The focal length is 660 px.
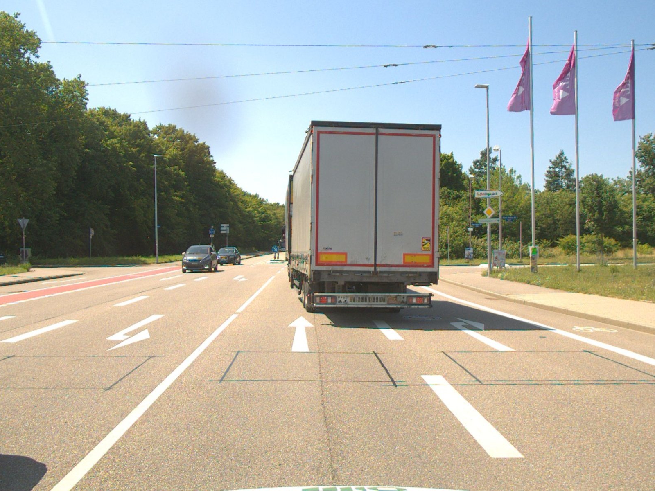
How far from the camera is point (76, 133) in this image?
60.9 meters

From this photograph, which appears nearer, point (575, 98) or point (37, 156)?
point (575, 98)

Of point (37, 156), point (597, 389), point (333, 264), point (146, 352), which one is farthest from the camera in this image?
point (37, 156)

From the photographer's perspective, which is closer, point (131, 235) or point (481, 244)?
point (481, 244)

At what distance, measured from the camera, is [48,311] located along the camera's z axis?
14.8 meters

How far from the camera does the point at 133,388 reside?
6941 millimetres

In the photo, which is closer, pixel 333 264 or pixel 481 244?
pixel 333 264

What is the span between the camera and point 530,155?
3284cm

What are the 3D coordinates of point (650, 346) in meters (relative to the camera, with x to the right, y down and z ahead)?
(4.90, 1.46, 10.10)

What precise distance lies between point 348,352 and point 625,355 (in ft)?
12.7

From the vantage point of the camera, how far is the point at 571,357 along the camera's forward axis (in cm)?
905

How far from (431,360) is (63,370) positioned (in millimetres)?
4637

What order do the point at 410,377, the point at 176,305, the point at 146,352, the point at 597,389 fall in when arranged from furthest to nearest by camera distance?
the point at 176,305 → the point at 146,352 → the point at 410,377 → the point at 597,389

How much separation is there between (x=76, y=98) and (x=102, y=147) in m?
6.36

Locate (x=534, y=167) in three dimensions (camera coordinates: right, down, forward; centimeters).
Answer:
(1030, -372, 3299)

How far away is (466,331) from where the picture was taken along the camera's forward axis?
39.0 feet

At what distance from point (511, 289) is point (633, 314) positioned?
912cm

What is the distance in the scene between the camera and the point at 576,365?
847 centimetres

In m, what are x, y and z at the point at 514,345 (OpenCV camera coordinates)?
(2.85, 1.46, 10.13)

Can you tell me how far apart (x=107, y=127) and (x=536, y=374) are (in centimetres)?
6786

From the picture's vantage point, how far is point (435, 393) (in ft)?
22.5

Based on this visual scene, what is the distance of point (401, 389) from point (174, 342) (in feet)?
15.2

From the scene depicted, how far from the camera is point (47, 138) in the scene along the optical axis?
6343cm
